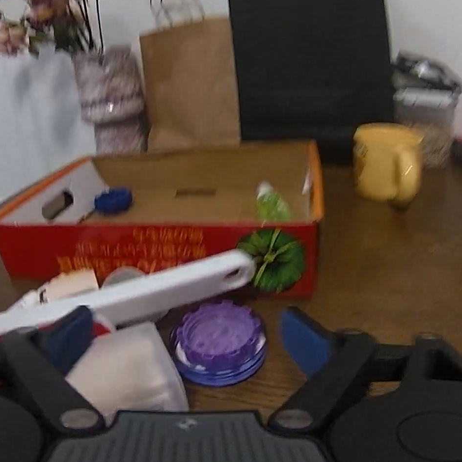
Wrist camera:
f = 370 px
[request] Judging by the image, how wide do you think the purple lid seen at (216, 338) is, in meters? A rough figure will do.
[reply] ~0.05 m
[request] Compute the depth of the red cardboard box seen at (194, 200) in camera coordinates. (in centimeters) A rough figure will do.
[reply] ~50 cm
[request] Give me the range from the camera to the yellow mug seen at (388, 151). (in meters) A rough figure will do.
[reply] ~0.39 m
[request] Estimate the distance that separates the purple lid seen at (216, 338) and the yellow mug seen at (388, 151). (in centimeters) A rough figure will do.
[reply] ~32 cm
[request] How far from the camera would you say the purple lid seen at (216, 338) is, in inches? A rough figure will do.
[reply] ~9 in
